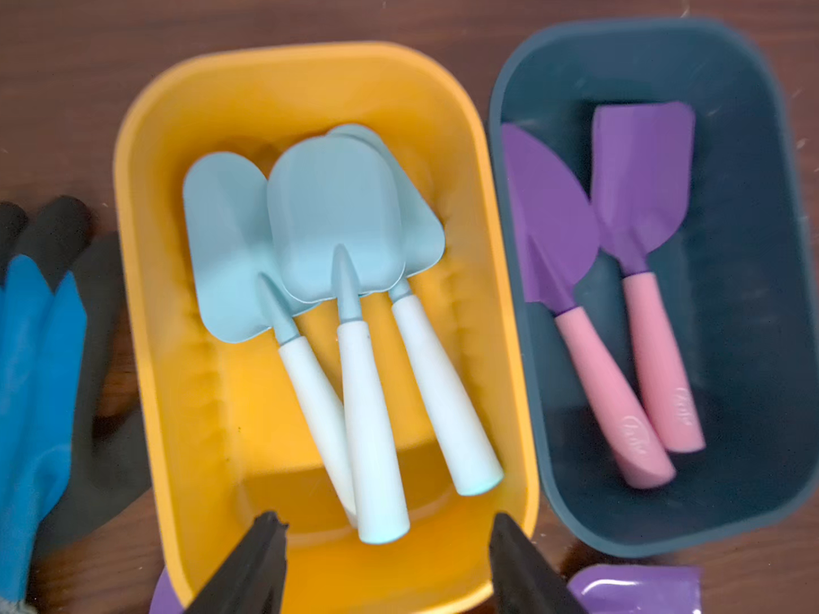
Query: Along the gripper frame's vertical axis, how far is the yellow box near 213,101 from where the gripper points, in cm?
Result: Up 8.5 centimeters
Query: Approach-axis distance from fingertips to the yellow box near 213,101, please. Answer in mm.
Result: 139 millimeters
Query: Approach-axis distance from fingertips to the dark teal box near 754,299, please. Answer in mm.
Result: 146 millimeters
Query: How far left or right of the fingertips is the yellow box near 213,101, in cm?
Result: Left 7.9 centimeters
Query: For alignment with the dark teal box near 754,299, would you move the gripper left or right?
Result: Right
